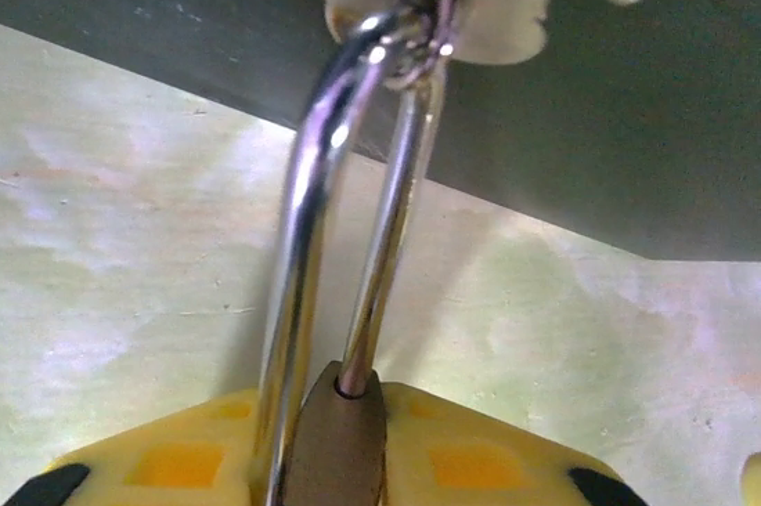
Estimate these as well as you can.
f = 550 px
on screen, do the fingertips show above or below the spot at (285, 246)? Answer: below
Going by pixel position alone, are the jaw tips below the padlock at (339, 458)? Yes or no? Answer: no
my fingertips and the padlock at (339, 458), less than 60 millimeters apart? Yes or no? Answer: yes
